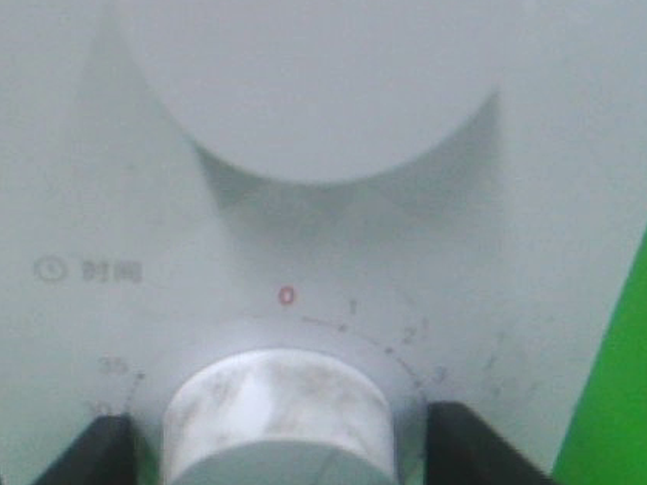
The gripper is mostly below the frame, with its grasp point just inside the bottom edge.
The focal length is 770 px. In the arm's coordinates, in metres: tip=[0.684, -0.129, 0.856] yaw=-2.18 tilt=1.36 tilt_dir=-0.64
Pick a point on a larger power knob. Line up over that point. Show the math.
Larger power knob: pixel (315, 42)
Going straight down, the gripper lands at: (270, 459)
Offset right in the image ≈ -0.006 m (as if seen from straight overhead; perspective puts the point's pixel right of the landing spot)
Offset up in the image ≈ -0.014 m (as if seen from straight overhead; perspective puts the point's pixel above the landing spot)
Image right, in the arm's axes = (cos(yaw), sin(yaw)) = (cos(-2.18), sin(-2.18)) = (-0.572, -0.820)
Image up, in the arm's axes = (-sin(yaw), cos(yaw)) = (0.820, -0.572)
Move = offset right × image right + offset up × image up = -0.006 × (-0.572, -0.820) + (-0.014) × (0.820, -0.572) = (-0.008, 0.013) m
Target = tip + move = (0.684, -0.129) + (-0.008, 0.013) = (0.676, -0.116) m
Distance to move = √((-0.008)² + 0.013²) = 0.015 m
Already lined up (within 0.02 m)? 0.015 < 0.02, so yes
